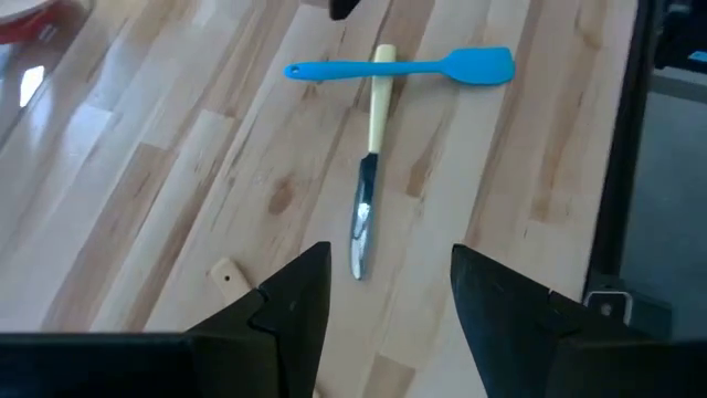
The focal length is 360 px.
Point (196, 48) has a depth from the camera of 36.5 centimetres.
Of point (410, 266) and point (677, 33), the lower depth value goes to point (410, 266).
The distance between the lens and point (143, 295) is 29.8 centimetres.
